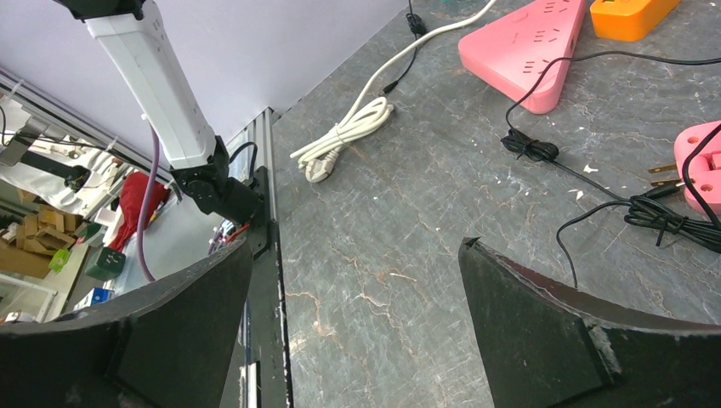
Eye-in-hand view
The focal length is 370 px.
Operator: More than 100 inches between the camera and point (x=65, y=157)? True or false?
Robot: false
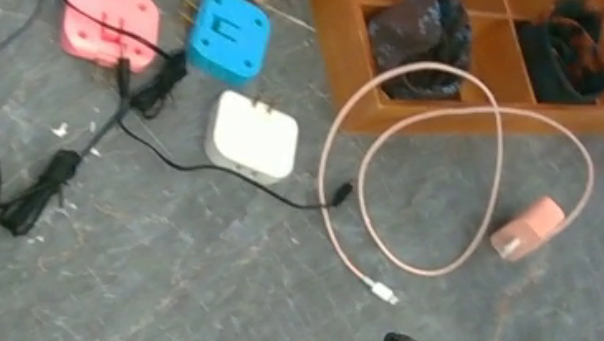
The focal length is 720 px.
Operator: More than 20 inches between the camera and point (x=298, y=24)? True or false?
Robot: true
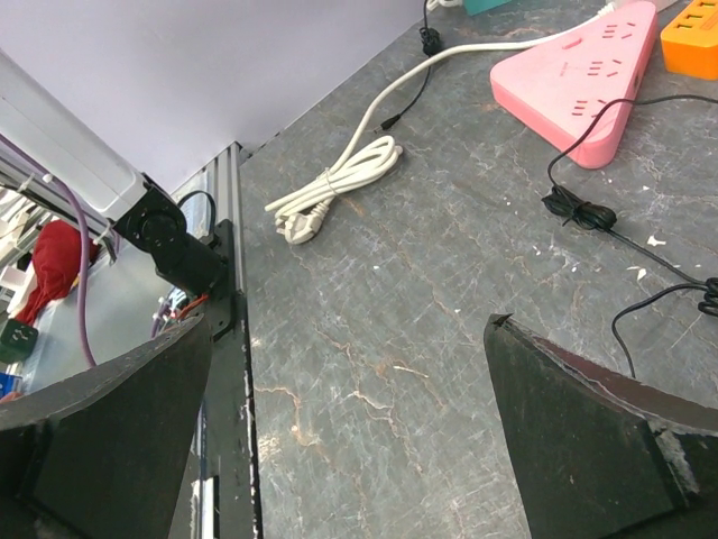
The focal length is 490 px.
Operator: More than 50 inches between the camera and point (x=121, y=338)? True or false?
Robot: false
